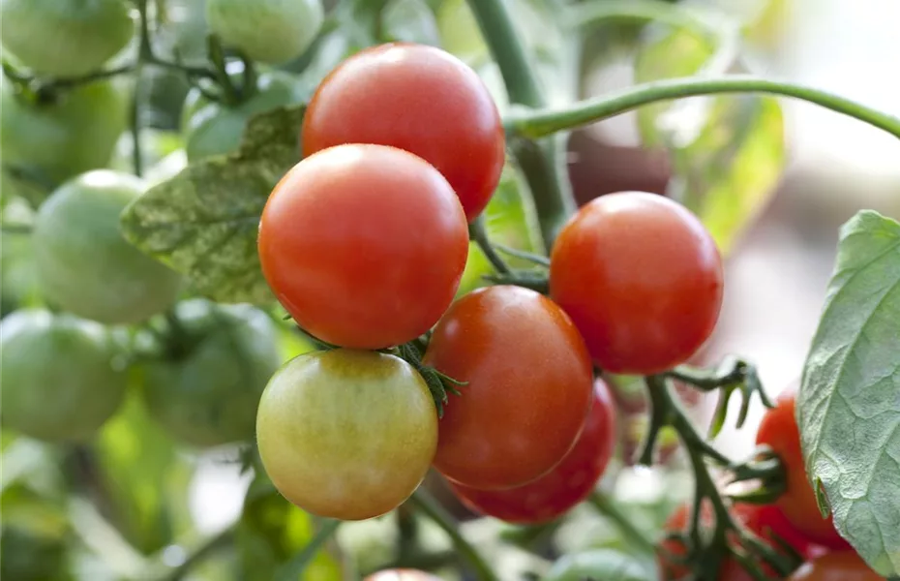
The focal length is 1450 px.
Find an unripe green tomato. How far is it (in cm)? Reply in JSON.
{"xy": [347, 432], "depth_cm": 23.3}
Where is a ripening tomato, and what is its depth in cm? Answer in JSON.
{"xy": [363, 245], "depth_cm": 22.7}
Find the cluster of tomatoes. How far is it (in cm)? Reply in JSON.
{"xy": [489, 338], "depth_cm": 25.7}
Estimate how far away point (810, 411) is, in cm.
27.4
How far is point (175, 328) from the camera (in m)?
0.358
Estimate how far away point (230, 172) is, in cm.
28.8
